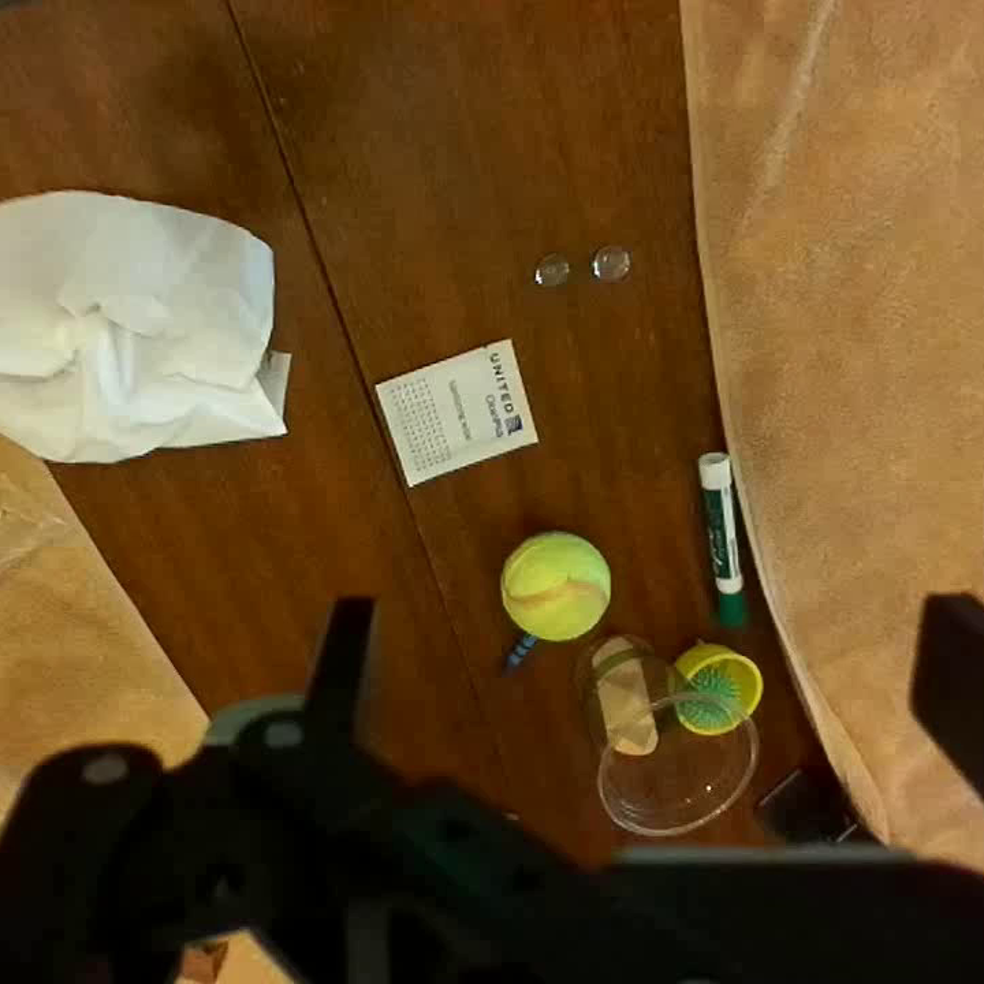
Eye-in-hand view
What's the distance to the crumpled white tissue located at [94, 323] from the camera position, in mm? Number only.
Answer:
486
Could a parallel gripper set to 90 millimetres close around the green ball located at [555, 585]?
Answer:
yep
What would you say the width of the printed card located at [458, 412] is, in mm? Number only.
Answer:
81
Q: distance between the table located at [472, 166] and the tan strip located at [626, 697], in mm? Number only.
Answer:
319
The crumpled white tissue located at [94, 323] to the green ball located at [555, 585], how far, in mm? Number only.
Answer:
277
Looking at this photo, what's the depth of the short blue stick located at [521, 652], in mm? Number only.
Answer:
634
